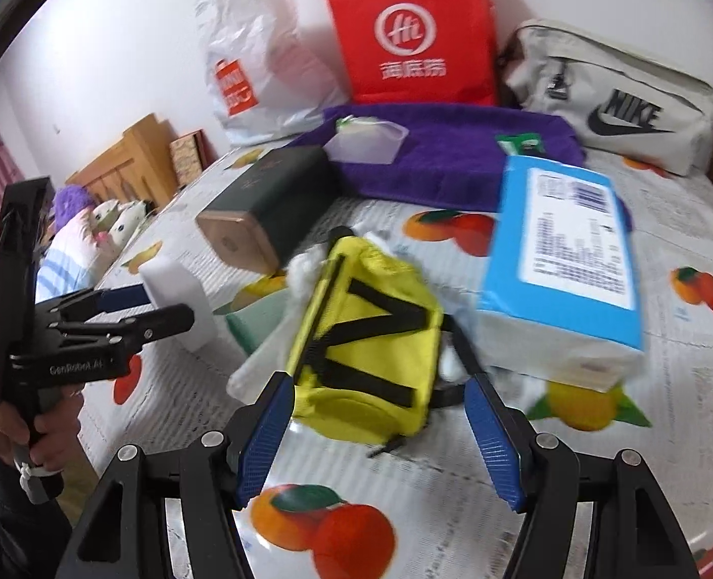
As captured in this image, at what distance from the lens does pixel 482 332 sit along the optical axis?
0.14 metres

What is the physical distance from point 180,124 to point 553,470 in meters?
1.09

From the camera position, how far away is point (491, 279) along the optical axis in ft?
0.46

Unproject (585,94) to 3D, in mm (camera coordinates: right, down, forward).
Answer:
(292, -262, 263)

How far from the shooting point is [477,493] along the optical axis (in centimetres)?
12.3

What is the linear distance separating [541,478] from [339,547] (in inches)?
4.72

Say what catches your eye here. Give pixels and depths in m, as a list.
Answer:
- yellow pouch (369, 343): 0.159 m
- blue pack (566, 252): 0.137 m

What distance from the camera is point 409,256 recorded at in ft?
0.80

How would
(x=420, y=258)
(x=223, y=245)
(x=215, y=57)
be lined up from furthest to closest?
1. (x=215, y=57)
2. (x=223, y=245)
3. (x=420, y=258)

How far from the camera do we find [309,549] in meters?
0.12

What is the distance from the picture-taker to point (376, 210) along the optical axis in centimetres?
29.2

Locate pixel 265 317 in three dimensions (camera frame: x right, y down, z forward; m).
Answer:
(-0.056, 0.016, 0.184)

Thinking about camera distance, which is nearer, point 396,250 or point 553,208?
point 553,208

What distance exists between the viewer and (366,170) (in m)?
0.28

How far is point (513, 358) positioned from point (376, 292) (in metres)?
0.08

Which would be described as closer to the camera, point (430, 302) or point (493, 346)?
point (493, 346)

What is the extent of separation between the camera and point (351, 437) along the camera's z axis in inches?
5.76

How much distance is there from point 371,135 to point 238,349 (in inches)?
11.62
